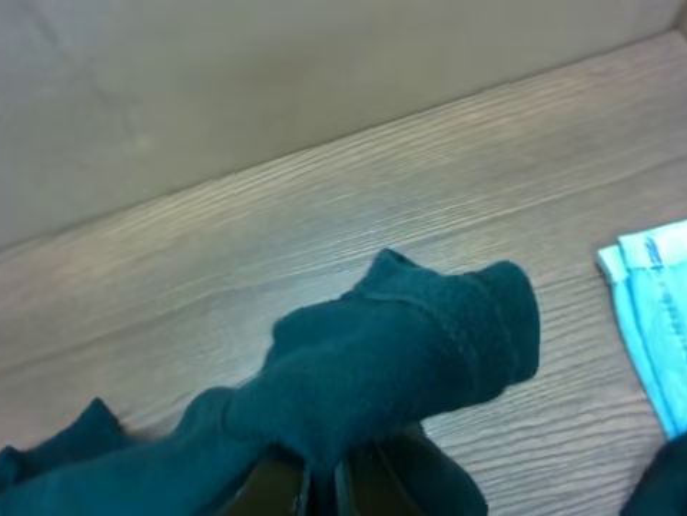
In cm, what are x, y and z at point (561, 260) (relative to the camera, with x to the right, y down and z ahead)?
(23.1, 0.2, 50.2)

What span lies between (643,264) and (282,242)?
1.240 ft

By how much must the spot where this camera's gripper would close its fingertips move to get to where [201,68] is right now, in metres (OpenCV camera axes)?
(-0.136, -0.221, 0.354)

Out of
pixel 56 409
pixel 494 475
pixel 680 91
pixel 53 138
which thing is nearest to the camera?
pixel 494 475

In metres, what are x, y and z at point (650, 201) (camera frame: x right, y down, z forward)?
(0.333, -0.061, 0.515)

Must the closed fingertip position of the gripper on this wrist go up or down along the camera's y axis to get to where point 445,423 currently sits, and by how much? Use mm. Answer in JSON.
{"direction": "down", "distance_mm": 126}

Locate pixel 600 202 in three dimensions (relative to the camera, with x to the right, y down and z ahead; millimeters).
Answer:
(282, -61, 521)

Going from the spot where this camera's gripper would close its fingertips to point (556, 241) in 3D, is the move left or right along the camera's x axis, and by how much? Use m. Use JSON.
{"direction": "right", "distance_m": 0.233}

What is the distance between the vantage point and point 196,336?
1.696ft

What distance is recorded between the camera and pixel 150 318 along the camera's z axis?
53.2cm

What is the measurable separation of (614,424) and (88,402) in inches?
21.22

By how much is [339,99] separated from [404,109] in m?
0.094

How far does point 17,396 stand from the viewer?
1.686 ft

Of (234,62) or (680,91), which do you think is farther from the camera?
(680,91)

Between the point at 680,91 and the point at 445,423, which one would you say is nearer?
the point at 445,423

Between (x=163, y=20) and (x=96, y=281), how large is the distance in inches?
12.71

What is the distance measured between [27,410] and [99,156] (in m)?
0.299

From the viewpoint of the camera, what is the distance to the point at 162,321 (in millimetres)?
529

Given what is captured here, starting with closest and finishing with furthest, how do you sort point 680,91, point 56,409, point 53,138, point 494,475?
1. point 494,475
2. point 53,138
3. point 56,409
4. point 680,91

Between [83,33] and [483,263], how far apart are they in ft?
1.446

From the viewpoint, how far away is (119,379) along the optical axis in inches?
20.02

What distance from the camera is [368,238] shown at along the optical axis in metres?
0.537

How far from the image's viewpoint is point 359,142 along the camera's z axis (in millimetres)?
589

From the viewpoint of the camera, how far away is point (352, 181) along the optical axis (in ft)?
1.863

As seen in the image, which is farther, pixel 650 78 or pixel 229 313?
pixel 650 78

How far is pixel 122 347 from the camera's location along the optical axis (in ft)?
1.712

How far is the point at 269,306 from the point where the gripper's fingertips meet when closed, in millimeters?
434
